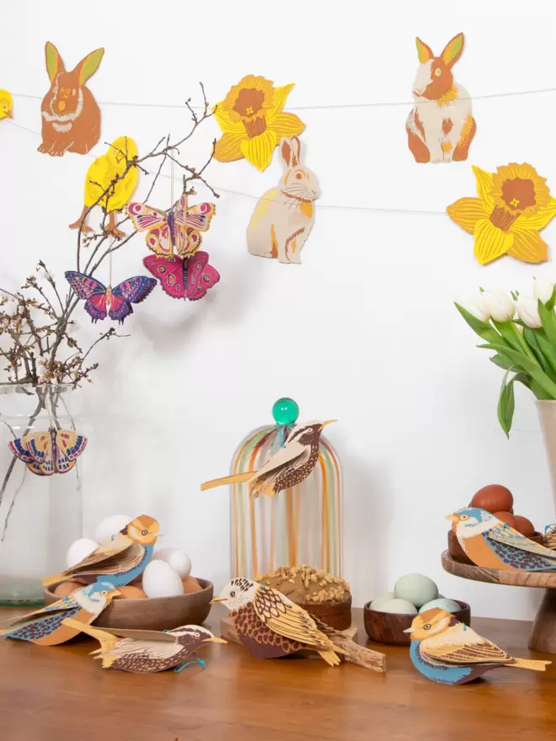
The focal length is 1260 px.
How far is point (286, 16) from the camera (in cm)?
159.8
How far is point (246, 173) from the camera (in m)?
1.608
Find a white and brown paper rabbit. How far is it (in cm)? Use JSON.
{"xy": [439, 108], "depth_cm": 151.9}
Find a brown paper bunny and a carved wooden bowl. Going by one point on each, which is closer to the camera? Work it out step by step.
Brown paper bunny: at (70, 105), depth ≈ 167.8 cm
Carved wooden bowl: at (153, 610), depth ≈ 132.9 cm
Depths: 132.9 < 167.8
Answer: carved wooden bowl
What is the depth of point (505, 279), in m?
1.491
